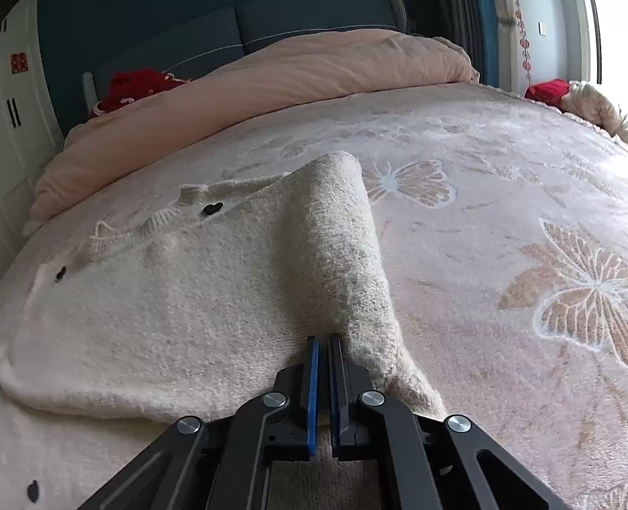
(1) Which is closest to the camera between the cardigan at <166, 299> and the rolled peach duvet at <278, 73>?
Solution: cardigan
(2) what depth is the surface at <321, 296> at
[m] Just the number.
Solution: 0.133
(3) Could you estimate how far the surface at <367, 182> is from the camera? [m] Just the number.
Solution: 0.264
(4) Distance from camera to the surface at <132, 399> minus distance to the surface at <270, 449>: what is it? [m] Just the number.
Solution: 0.043
